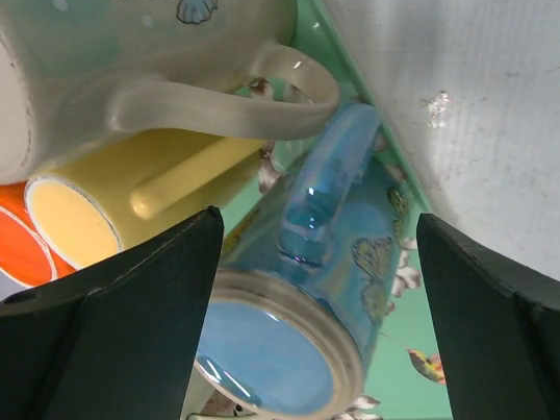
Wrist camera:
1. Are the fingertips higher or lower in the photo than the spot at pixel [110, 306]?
higher
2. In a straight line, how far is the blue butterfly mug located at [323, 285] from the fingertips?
around 2.4 centimetres
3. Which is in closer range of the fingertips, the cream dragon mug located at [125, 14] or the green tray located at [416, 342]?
the cream dragon mug
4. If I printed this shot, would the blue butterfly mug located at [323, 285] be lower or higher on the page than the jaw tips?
lower
